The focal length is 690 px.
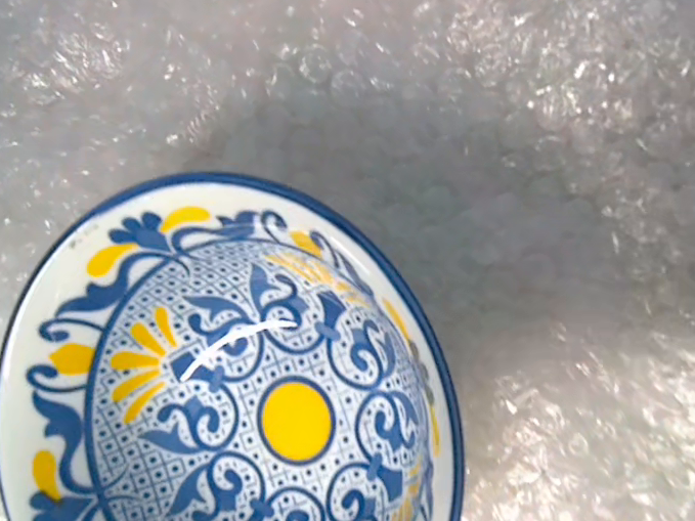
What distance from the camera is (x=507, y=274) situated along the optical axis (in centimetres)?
19.5

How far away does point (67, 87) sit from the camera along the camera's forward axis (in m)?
0.24

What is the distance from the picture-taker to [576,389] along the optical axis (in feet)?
0.61

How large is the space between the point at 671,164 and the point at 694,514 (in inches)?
3.55

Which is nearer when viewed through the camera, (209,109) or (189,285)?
(189,285)

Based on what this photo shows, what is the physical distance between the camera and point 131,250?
182 mm

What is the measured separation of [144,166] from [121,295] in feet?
0.19

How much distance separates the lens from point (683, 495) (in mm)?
177

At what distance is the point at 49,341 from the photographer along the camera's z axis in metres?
0.18

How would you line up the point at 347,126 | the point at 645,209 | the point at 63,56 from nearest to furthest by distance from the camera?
the point at 645,209, the point at 347,126, the point at 63,56

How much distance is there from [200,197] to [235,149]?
5.9 centimetres

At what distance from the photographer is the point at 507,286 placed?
195mm

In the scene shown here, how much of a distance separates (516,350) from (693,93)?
7.9 cm

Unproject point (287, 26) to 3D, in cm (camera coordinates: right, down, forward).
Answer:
(-1.6, -6.4, 21.8)

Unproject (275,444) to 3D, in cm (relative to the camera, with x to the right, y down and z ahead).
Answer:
(-2.0, 5.0, 19.6)

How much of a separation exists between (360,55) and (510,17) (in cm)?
4.4

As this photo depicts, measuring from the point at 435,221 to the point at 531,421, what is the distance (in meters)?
0.06

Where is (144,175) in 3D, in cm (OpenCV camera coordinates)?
(-6.3, -2.4, 23.4)

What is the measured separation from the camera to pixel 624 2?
186 mm

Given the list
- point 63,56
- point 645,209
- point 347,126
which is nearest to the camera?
point 645,209

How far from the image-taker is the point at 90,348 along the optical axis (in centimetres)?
18.9

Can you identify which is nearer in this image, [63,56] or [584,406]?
[584,406]
